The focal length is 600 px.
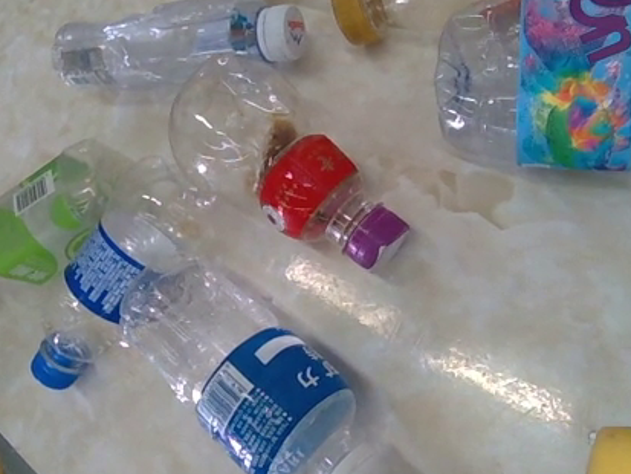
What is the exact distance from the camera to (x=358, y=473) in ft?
0.84

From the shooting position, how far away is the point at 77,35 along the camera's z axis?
0.40m

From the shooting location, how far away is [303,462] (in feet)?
0.87

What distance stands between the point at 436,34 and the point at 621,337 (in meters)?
0.19

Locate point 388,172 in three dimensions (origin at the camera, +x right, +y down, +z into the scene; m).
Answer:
(0.041, -0.036, 0.338)

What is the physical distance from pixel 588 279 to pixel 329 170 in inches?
5.19

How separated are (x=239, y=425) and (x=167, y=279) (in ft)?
0.30

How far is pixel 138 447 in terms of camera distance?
355 millimetres

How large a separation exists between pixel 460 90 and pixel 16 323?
34.3 cm

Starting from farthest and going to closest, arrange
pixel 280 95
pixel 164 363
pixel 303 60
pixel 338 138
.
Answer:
pixel 303 60 → pixel 338 138 → pixel 280 95 → pixel 164 363

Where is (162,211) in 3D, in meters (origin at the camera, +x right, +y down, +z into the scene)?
(-0.095, -0.016, 0.370)

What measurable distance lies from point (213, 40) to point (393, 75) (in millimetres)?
111

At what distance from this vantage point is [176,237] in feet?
1.20

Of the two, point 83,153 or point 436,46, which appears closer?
point 436,46

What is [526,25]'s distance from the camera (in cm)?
27.4

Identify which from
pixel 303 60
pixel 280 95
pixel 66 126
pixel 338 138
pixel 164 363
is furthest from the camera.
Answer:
pixel 66 126

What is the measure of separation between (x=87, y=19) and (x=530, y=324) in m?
0.41

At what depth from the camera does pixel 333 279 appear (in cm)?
33.4

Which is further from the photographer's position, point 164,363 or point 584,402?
point 164,363

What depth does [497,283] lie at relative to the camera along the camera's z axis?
0.30m

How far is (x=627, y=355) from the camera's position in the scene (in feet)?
0.88

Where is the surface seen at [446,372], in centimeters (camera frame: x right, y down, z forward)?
(6.4, 6.6, 29.6)

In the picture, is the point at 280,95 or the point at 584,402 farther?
the point at 280,95
